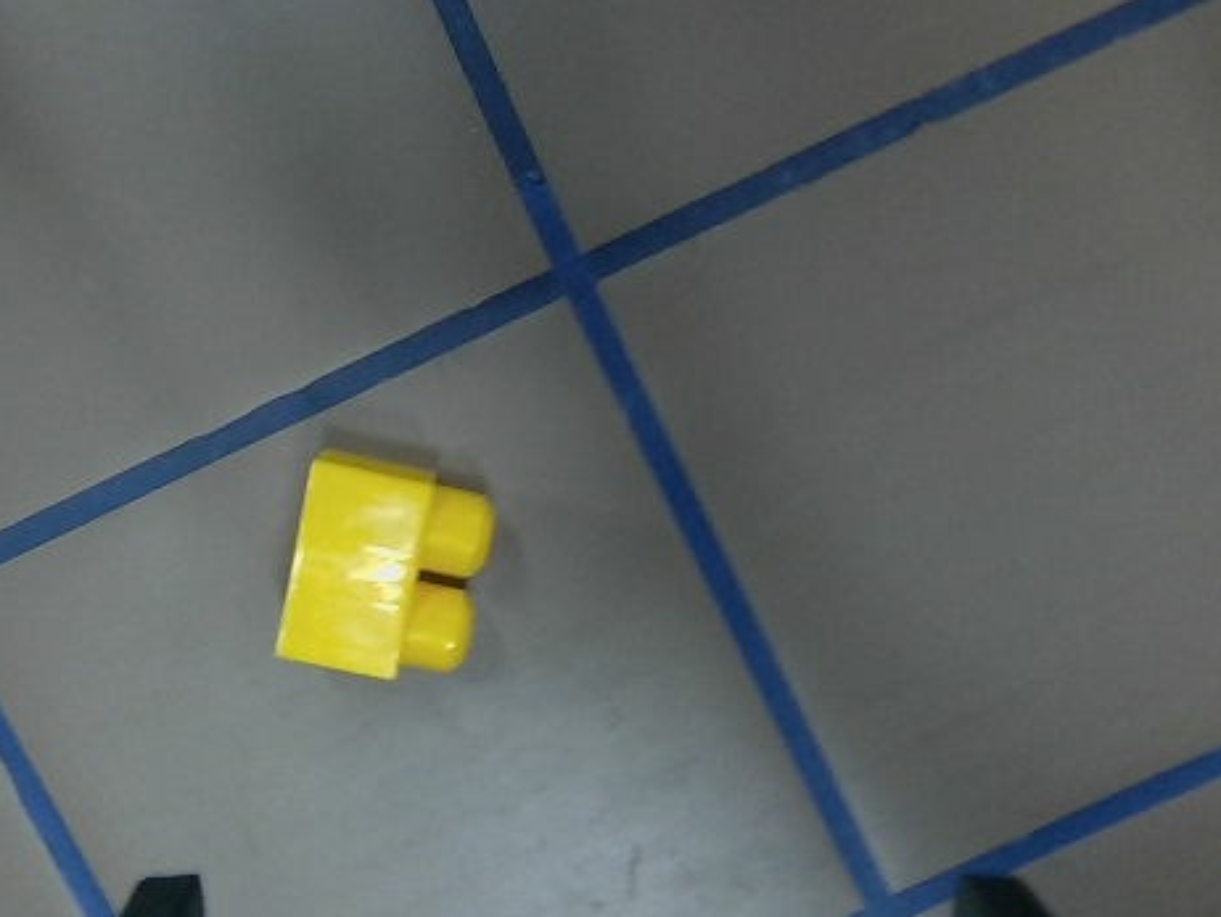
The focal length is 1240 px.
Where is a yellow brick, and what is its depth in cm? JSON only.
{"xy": [387, 569], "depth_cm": 39.7}
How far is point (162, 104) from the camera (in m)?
0.397
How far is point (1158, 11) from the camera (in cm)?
39.0
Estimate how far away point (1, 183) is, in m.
0.401
